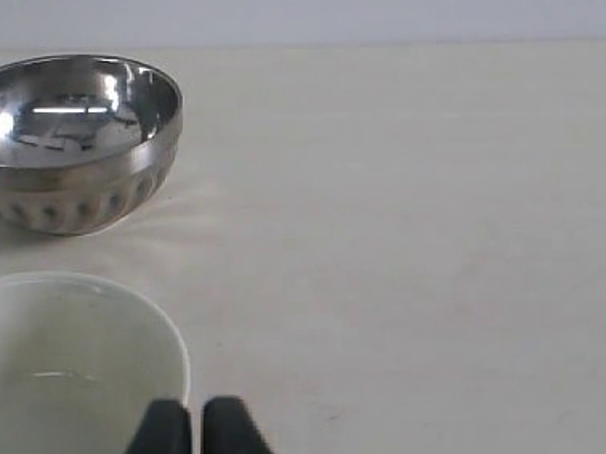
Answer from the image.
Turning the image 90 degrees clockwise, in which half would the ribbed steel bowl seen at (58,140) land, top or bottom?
top
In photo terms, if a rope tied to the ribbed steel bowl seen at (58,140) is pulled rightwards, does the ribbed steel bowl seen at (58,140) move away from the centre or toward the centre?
toward the centre
